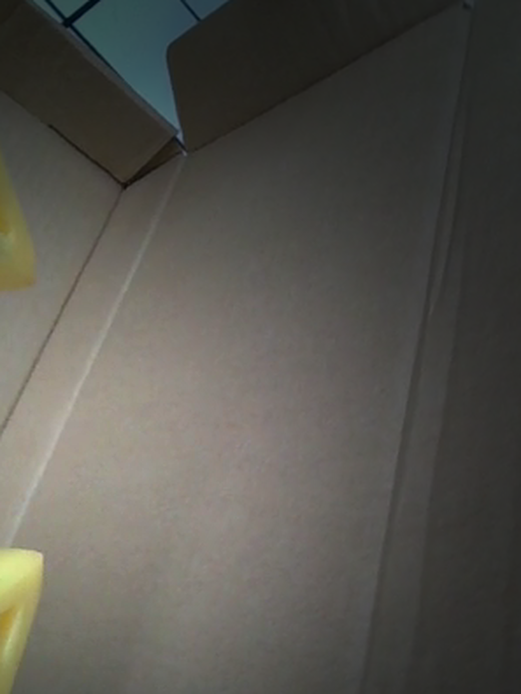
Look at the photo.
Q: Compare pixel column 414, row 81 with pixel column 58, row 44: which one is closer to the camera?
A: Pixel column 414, row 81
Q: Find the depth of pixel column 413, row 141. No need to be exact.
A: 220 mm
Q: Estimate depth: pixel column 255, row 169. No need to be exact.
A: 291 mm
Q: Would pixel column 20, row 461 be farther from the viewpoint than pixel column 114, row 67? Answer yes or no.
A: No
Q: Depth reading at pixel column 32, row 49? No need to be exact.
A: 340 mm
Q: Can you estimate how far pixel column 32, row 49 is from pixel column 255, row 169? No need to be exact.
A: 136 mm
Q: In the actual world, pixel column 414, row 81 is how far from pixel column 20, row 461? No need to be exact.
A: 203 mm
